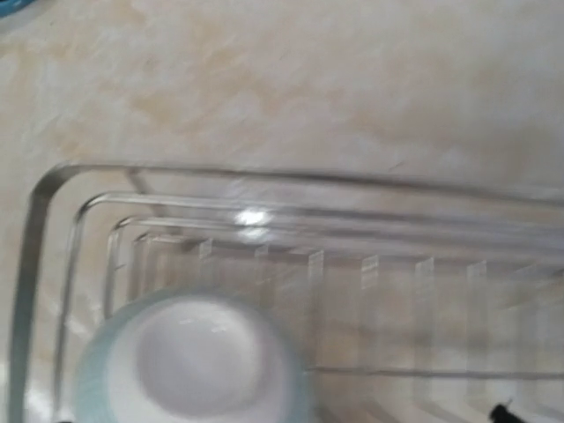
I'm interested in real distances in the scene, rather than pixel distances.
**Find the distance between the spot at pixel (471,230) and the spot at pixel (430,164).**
49 mm

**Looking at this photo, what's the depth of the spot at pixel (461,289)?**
259 mm

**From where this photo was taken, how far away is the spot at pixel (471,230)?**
267 mm

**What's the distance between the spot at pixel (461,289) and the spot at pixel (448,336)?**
29 mm

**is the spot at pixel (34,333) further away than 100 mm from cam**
yep

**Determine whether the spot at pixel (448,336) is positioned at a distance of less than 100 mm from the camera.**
nope

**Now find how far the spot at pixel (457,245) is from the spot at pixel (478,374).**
79 mm

